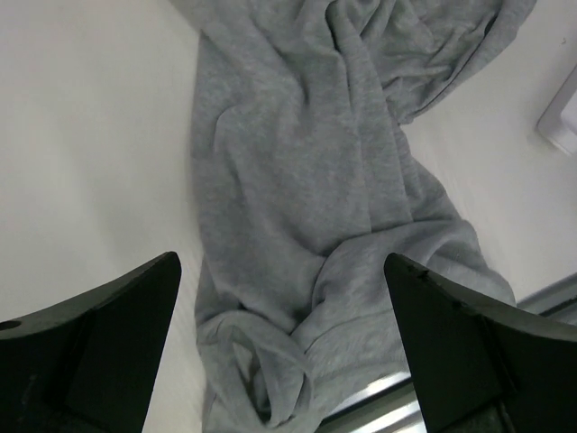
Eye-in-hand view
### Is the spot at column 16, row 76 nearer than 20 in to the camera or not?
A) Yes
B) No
A

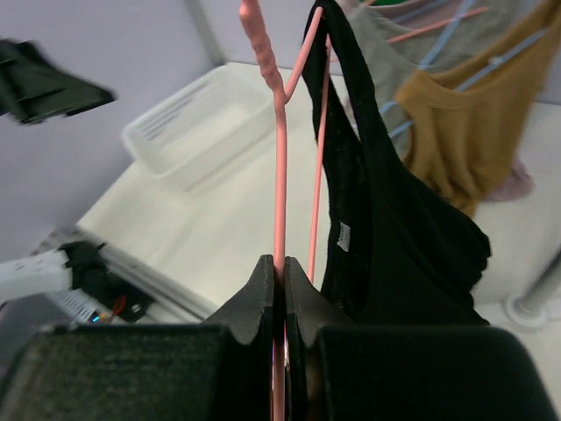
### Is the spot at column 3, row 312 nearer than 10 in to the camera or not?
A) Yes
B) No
B

